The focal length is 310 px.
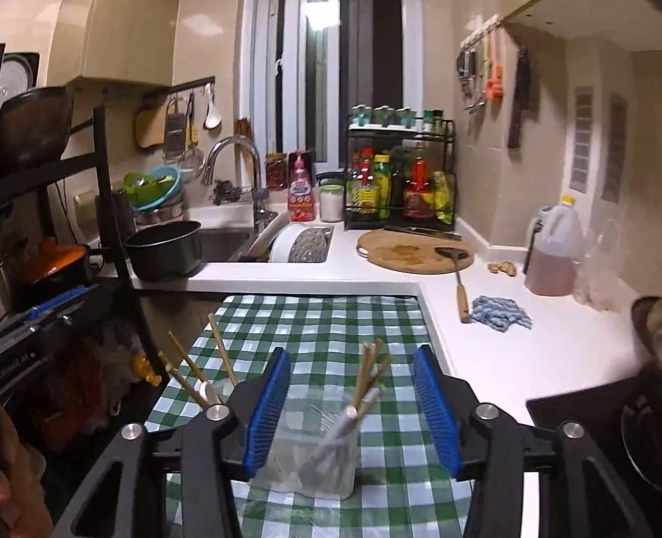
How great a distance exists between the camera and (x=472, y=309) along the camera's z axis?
0.580 meters

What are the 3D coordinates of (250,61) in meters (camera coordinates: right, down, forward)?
(-0.373, -0.926, 1.099)

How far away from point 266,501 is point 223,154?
1.233m

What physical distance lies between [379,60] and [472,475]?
1.378m

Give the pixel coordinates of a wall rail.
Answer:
[481, 32]

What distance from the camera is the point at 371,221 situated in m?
1.089

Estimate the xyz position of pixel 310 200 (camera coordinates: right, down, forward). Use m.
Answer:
(-0.081, -0.267, 1.179)

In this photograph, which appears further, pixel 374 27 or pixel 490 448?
pixel 374 27

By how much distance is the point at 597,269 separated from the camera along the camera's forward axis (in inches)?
20.34

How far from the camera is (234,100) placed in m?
1.102

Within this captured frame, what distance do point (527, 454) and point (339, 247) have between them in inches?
35.07

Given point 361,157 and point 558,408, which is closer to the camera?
point 558,408

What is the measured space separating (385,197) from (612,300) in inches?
32.50

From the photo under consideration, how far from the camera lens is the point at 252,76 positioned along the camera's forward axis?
1140mm

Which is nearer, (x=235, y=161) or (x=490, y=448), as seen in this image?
(x=490, y=448)

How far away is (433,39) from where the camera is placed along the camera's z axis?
925mm

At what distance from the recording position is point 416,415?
1.351ft

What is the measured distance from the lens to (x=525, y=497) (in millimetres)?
212
